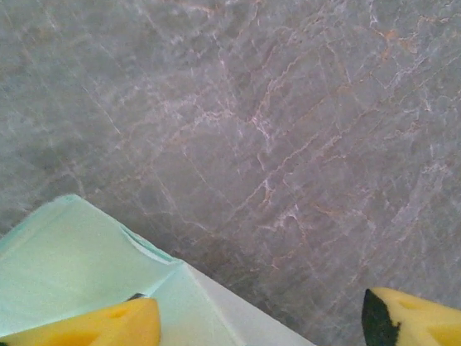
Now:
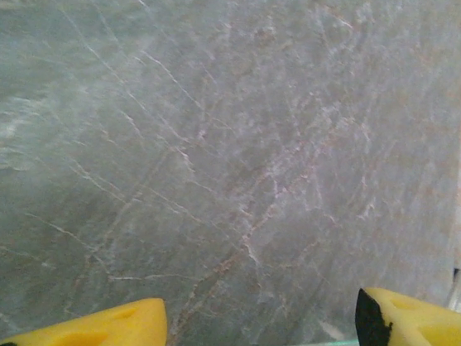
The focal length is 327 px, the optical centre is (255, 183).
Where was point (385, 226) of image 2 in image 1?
[330, 242]
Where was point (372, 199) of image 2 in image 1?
[292, 208]
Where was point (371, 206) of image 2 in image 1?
[290, 216]
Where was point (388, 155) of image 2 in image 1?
[322, 154]
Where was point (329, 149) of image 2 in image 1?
[184, 147]
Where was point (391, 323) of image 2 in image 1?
on the gripper
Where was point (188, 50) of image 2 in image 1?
out of view
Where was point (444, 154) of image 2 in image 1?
out of view
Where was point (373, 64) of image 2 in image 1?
[267, 48]
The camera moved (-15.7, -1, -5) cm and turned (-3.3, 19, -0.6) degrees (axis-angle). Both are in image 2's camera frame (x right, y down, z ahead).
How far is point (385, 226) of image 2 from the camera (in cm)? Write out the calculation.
Same point in image 1: (330, 242)
Lens distortion: small
Without the rotation = (330, 242) rotated by (3.3, -19, 0.6) degrees = (219, 222)
Disparity in x = 219 - 385 = -166 px
Pixels from centre = 219 - 255 = -36 px
Depth = (focal length * move right - pixels from centre * move ahead) / disparity = (327 * (-15.7) - (-36) * (-5)) / (-166) = (-5133.9 - 180) / (-166) = -5313.9 / (-166) = 32.0 cm
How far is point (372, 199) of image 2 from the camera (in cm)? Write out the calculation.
Same point in image 1: (292, 208)
Lens distortion: small
Without the rotation = (292, 208) rotated by (3.3, -19, 0.6) degrees = (182, 189)
Disparity in x = 182 - 372 = -190 px
Pixels from centre = 182 - 255 = -73 px
Depth = (focal length * move right - pixels from centre * move ahead) / disparity = (327 * (-15.7) - (-73) * (-5)) / (-190) = (-5133.9 - 365) / (-190) = -5498.9 / (-190) = 28.9 cm
